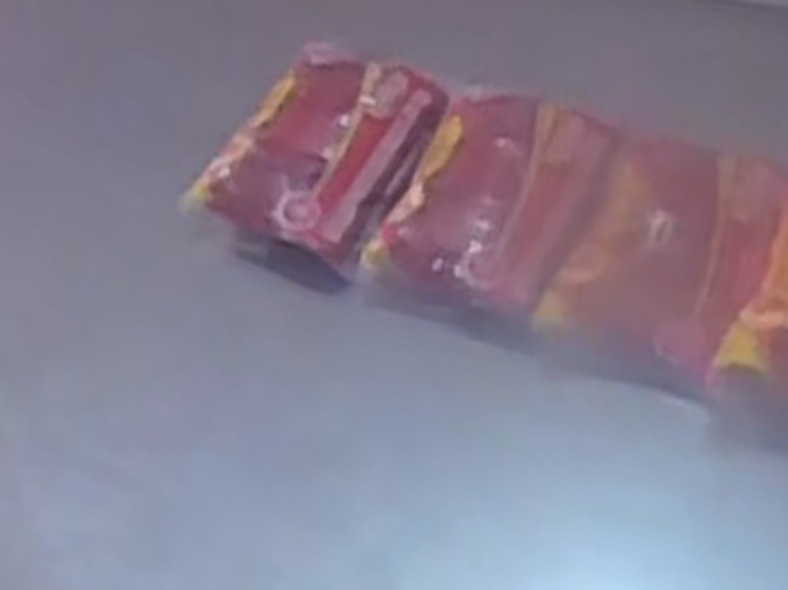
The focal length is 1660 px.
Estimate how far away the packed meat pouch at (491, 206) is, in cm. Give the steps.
Opposite edges: (551, 101), (434, 304)
True size ≈ 12.1 cm
Apparent size = √((551 - 434)² + (304 - 101)²) = 234 px
Depth = focal length · true size / apparent size = 1660 · 12.1 / 234 = 85.8 cm
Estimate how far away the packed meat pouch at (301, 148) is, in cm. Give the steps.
Opposite edges: (375, 59), (258, 246)
True size ≈ 12.0 cm
Apparent size = √((375 - 258)² + (246 - 59)²) = 221 px
Depth = focal length · true size / apparent size = 1660 · 12.0 / 221 = 90.1 cm
